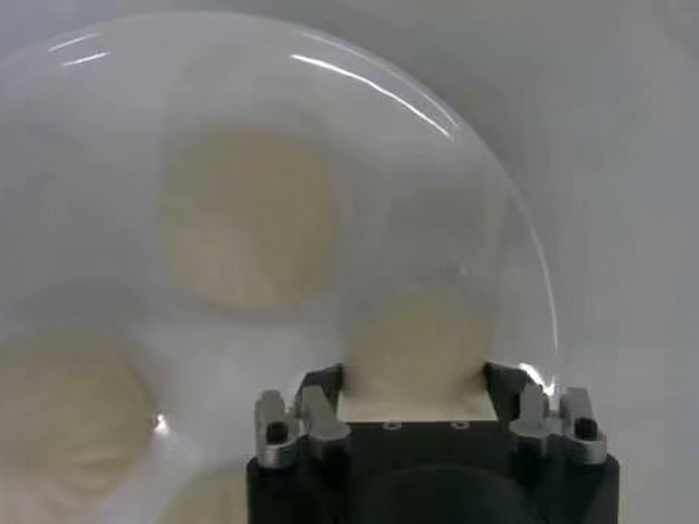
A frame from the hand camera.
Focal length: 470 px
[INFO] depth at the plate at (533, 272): 236 mm
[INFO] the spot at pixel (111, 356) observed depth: 223 mm
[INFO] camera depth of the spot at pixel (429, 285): 252 mm
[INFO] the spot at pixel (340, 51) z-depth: 216 mm
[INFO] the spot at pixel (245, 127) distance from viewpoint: 220 mm
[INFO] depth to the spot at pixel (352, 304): 244 mm
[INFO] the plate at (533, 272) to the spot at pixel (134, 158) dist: 198 mm
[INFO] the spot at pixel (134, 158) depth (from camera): 217 mm
